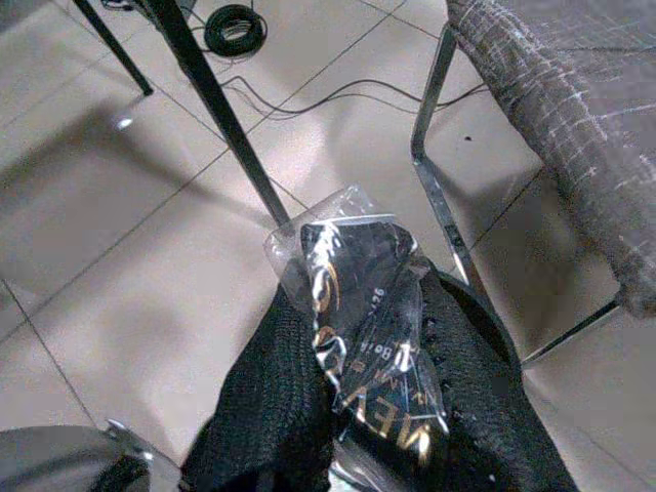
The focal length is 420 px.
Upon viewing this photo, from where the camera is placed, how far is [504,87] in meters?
0.394

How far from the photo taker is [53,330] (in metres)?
0.783

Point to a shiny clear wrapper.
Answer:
(368, 349)

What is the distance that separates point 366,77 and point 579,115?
0.666 m

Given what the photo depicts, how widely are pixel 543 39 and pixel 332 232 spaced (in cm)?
39.7

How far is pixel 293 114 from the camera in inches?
36.16

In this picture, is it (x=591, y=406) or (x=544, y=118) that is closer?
(x=544, y=118)

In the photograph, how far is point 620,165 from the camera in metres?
0.305

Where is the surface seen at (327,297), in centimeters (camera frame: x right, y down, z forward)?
(0.0, 0.9, 6.8)

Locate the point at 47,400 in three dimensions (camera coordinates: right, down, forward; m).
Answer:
(-0.492, 0.279, 0.724)

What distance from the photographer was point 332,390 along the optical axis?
0.201ft

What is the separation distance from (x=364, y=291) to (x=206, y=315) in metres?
0.730

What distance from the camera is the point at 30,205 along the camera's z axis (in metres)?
0.912

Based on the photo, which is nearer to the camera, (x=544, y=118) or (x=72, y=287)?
(x=544, y=118)

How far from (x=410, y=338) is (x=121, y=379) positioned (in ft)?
2.584

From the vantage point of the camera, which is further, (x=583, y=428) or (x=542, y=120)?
(x=583, y=428)

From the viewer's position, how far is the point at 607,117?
0.323 meters

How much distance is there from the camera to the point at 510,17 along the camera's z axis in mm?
393
